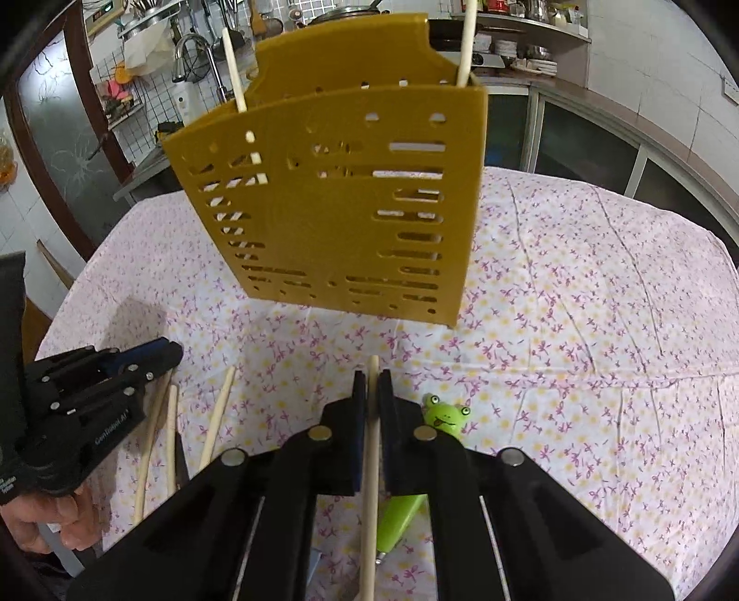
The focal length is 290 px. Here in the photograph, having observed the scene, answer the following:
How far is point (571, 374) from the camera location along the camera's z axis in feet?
0.44

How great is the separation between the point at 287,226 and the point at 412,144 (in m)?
0.07

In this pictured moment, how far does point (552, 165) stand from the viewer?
0.94 metres

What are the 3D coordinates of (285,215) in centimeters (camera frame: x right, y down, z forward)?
(-4.1, -4.2, 12.8)

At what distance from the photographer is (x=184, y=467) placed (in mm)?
124

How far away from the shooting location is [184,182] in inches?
4.76

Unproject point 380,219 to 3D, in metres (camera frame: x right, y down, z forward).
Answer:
(0.004, -0.036, 0.118)

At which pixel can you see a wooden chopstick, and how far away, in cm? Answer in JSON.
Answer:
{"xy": [369, 489], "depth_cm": 10.2}

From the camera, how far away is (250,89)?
135mm

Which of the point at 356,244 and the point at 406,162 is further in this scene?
the point at 356,244

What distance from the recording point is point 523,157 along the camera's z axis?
1035 mm

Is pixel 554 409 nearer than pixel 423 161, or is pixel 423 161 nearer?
pixel 423 161

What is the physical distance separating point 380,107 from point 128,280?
33.0 cm

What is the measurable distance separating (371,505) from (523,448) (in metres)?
0.08

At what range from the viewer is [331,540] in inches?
3.93

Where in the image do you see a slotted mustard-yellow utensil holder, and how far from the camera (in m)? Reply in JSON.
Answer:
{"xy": [341, 207], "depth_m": 0.117}

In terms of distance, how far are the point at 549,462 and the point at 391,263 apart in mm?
133

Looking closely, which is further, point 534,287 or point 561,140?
point 561,140

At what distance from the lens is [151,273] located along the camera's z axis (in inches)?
9.32

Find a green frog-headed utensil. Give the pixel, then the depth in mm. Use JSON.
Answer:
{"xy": [443, 413], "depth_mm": 123}
